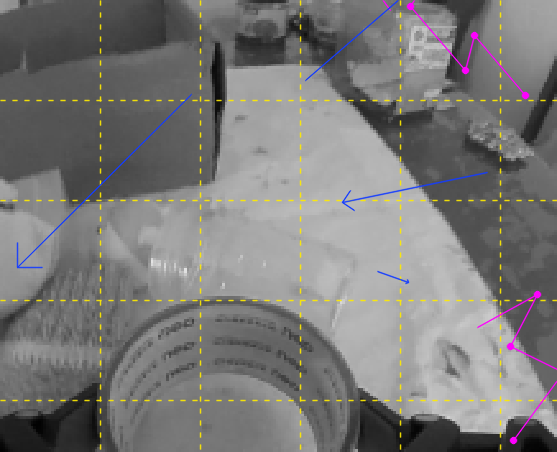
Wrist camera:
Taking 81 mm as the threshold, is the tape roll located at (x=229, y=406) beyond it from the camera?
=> Yep.
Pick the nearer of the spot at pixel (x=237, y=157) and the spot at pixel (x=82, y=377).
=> spot at pixel (x=82, y=377)
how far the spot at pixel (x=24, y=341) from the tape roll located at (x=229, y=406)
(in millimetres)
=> 91
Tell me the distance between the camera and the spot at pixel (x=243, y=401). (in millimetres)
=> 179
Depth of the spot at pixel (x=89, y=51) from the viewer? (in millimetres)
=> 388
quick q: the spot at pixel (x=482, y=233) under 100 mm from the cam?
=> Nope.
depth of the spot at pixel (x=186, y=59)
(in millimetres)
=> 231
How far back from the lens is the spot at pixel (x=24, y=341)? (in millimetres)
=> 154
